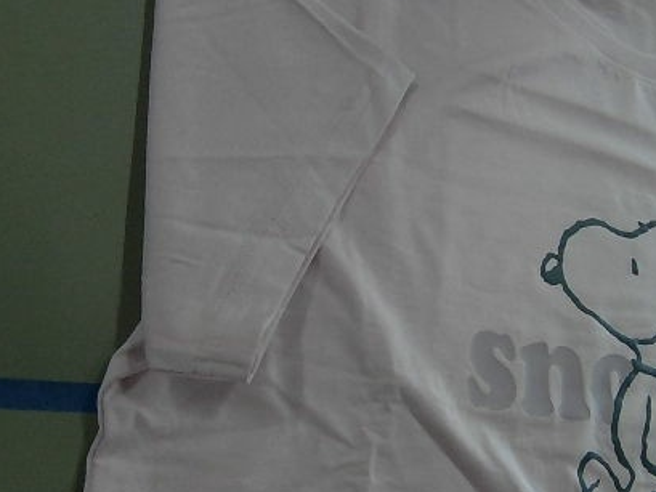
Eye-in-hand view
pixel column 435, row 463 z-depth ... 0.300 metres
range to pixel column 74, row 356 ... 0.264 metres
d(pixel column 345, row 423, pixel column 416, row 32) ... 0.192 metres
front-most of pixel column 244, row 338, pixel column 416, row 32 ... pixel column 244, row 338
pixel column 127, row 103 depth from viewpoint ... 0.299 metres
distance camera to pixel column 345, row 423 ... 0.290 metres
